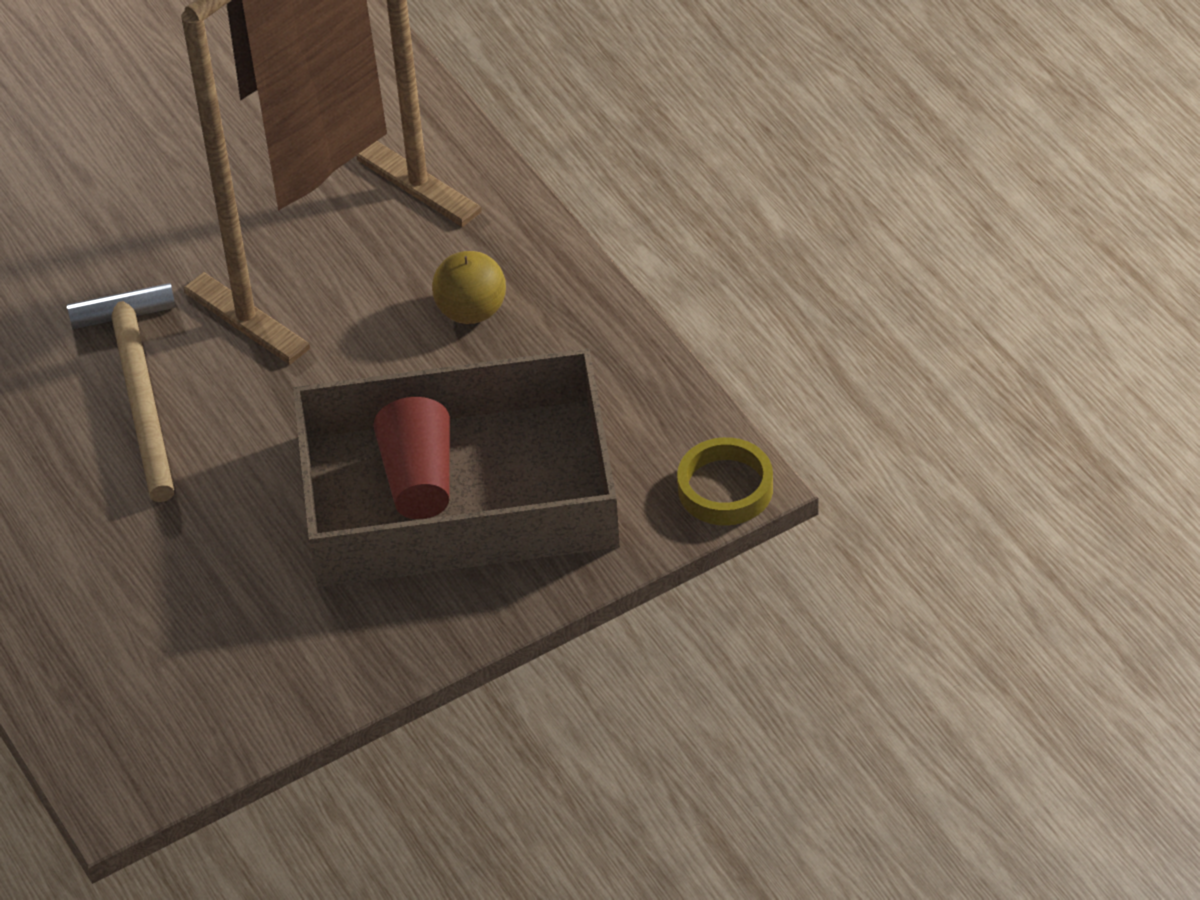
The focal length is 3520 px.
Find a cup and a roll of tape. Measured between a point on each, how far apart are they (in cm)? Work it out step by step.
Cup: at (416, 455), depth ≈ 346.8 cm
Roll of tape: at (728, 509), depth ≈ 346.6 cm
Difference across the image ≈ 31.2 cm
Depth difference = 346.8 − 346.6 = 0.2 cm
Distance = √(difference across the image² + depth difference²) = √(31.2² + 0.2²) = 31.2 cm
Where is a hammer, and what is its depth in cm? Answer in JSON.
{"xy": [135, 371], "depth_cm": 362.2}
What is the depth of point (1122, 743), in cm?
409.1
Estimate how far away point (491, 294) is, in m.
3.636
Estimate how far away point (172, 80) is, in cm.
394.2
